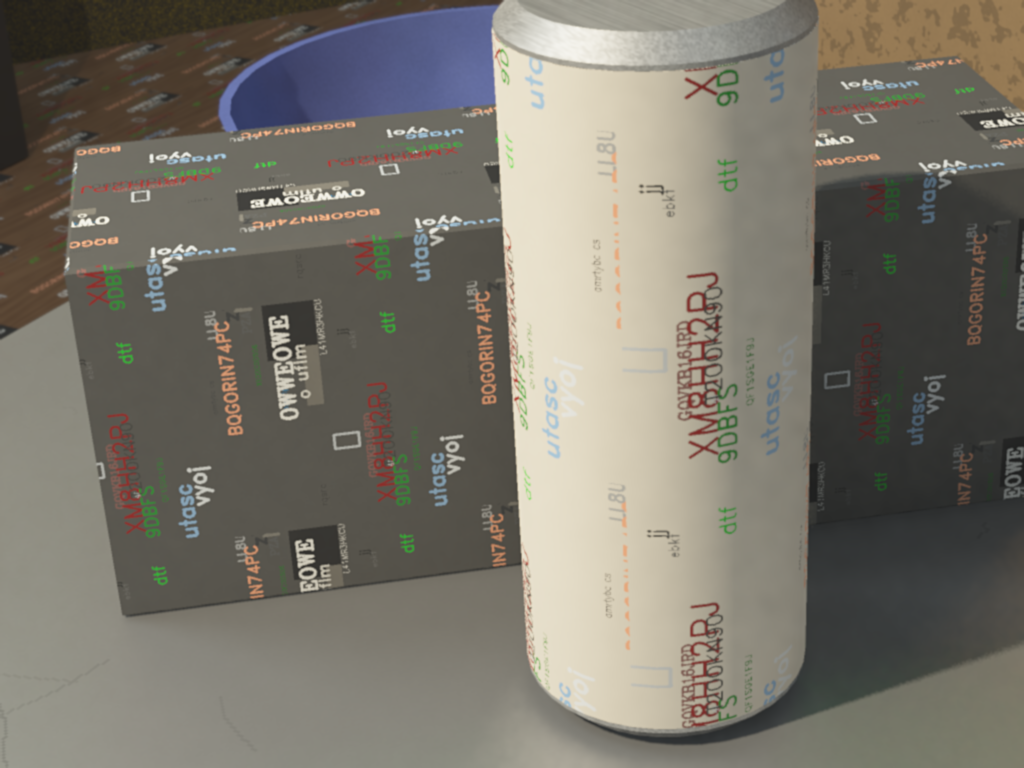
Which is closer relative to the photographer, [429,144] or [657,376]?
[657,376]

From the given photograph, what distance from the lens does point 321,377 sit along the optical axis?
393mm

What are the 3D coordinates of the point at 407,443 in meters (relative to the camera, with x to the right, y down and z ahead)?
(-0.021, 0.012, 0.403)

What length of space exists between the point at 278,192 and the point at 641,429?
10.9cm

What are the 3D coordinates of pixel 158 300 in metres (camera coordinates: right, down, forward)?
(-0.067, -0.016, 0.380)

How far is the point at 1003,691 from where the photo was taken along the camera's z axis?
374mm

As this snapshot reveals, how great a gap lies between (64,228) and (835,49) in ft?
6.036

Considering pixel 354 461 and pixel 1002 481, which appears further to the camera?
pixel 1002 481

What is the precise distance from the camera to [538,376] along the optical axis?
1.117 ft

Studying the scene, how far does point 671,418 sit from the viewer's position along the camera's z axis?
331 mm

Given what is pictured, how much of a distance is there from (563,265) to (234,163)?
0.119 meters

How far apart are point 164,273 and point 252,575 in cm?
7.0

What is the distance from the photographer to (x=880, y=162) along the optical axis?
402 millimetres

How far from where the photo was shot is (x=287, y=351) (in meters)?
0.389

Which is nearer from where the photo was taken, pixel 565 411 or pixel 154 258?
pixel 565 411

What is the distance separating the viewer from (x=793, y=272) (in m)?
0.331

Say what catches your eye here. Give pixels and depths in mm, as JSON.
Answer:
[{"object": "can", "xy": [660, 348], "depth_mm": 326}]

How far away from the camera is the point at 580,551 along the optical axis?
35.0 centimetres
